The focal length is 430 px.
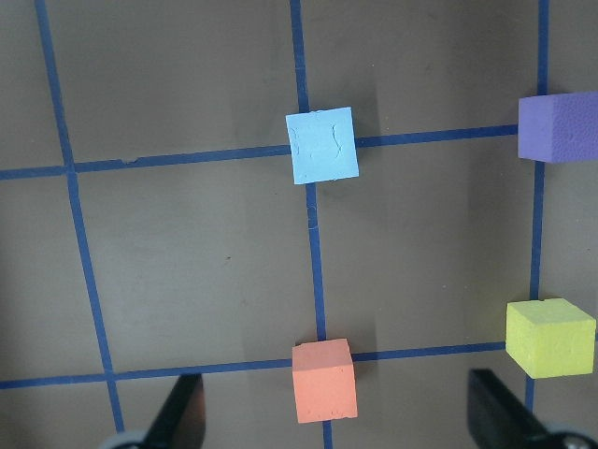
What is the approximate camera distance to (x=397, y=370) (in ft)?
1.619

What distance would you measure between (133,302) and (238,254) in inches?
5.06

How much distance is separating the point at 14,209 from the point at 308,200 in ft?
1.004

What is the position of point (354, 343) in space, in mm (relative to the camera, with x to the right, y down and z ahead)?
(60, 133, 486)

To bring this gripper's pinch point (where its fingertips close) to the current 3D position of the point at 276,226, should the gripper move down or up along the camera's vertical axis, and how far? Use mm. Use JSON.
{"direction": "up", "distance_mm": 55}

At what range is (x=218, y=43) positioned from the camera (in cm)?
41.6

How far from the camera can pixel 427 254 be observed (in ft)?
1.521

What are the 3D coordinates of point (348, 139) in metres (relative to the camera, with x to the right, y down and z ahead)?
(0.040, -0.070, 0.359)

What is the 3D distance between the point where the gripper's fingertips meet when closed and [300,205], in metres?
0.301

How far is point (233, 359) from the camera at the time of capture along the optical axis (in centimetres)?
49.0

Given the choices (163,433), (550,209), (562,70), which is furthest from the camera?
(550,209)

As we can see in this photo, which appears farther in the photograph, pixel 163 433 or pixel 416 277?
pixel 416 277

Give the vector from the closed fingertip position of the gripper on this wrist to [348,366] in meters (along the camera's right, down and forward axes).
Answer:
(0.036, 0.082, 0.268)

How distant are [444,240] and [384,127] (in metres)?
0.135

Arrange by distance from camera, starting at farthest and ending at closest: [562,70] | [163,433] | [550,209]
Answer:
[550,209]
[562,70]
[163,433]

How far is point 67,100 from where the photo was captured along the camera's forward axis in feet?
1.399

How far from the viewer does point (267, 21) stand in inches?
16.22

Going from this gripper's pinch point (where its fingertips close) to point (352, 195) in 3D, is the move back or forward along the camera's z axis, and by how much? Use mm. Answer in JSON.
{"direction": "forward", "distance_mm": 289}

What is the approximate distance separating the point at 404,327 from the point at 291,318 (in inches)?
4.95

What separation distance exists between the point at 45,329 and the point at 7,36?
12.00 inches

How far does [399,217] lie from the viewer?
0.454m

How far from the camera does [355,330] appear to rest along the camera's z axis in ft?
1.584

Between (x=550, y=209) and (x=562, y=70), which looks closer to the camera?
(x=562, y=70)

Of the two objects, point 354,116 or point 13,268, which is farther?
point 13,268

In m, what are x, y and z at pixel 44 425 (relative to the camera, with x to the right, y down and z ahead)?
(-0.301, 0.235, 0.507)

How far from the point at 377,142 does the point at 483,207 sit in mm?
131

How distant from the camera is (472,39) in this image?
0.416m
